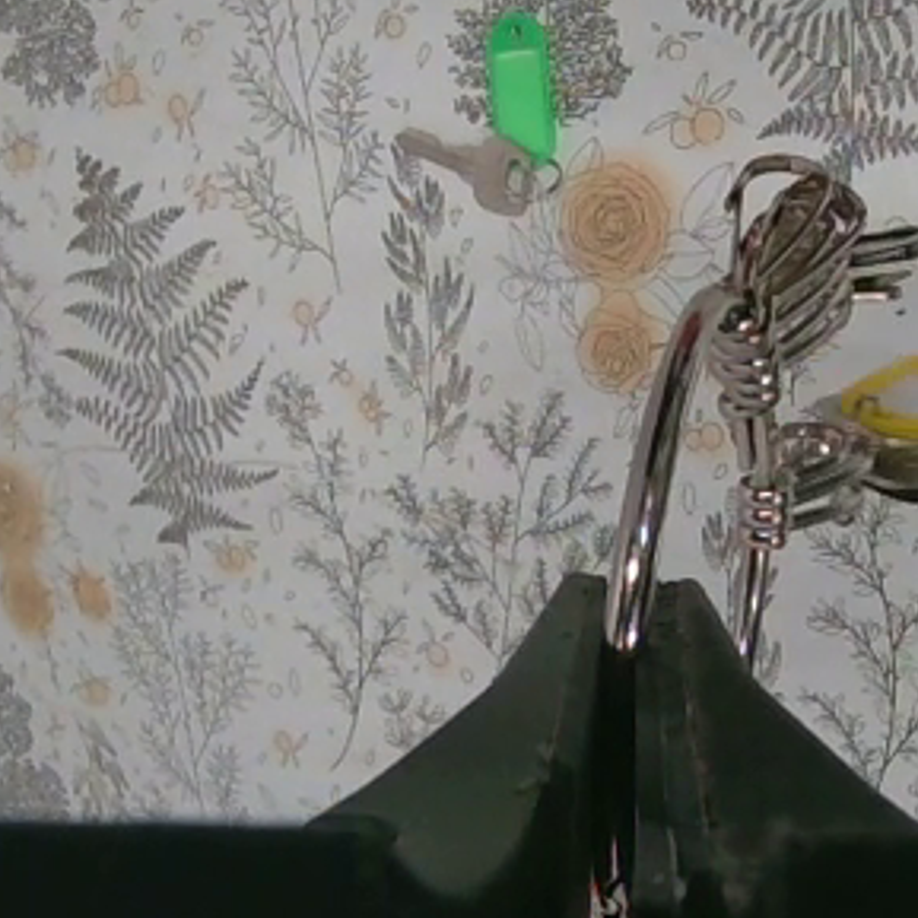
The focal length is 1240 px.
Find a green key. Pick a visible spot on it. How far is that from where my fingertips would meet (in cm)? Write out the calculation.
Where the fingertips would meet: at (615, 597), depth: about 14.9 cm
Green key: at (522, 84), depth: about 39.4 cm
Forward = object depth - fingertip depth = 39.4 - 14.9 = 24.5 cm
Right of the fingertips: about -3.6 cm
Down from the fingertips: about -13.3 cm
Distance = sqrt(forward^2 + right^2 + down^2) = sqrt(24.5^2 + (-3.6)^2 + (-13.3)^2) = 28.1 cm
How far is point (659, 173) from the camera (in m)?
0.387
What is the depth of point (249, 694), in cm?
50.0
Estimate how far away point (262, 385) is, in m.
0.462
